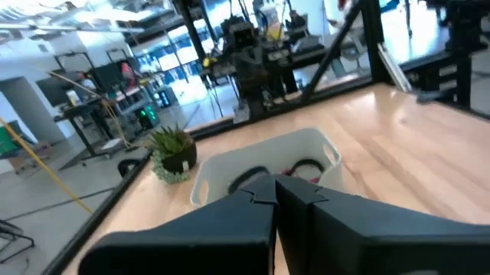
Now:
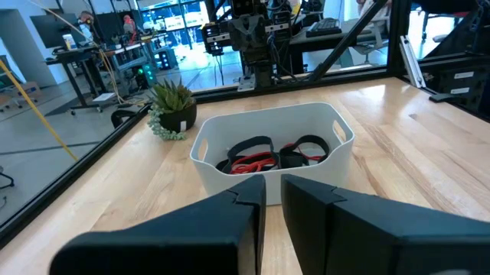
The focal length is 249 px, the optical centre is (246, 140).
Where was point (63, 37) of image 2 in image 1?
[67, 94]
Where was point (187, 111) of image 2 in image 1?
[187, 151]
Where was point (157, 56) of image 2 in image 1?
[157, 96]
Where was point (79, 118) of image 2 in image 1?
[90, 167]
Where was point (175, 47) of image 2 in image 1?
[173, 84]
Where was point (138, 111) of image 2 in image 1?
[142, 158]
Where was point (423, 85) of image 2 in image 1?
[409, 88]
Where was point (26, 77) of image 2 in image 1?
[37, 137]
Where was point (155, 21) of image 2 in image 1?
[151, 63]
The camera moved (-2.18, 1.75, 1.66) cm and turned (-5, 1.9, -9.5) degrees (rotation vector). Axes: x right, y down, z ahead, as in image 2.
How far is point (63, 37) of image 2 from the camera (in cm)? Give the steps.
Same point in image 1: (67, 94)
Lens distortion: small
Without the rotation = (67, 94) rotated by (5, -1.9, 9.5) degrees = (62, 38)
Parallax in x = 62 - 63 = -1 px, too small to triangulate
Depth ≈ 339.8 cm
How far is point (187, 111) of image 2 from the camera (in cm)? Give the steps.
Same point in image 1: (187, 151)
Lens distortion: small
Without the rotation = (187, 151) rotated by (5, -1.9, 9.5) degrees = (179, 119)
Parallax in x = 179 - 187 = -8 px, too small to triangulate
Depth ≈ 54.9 cm
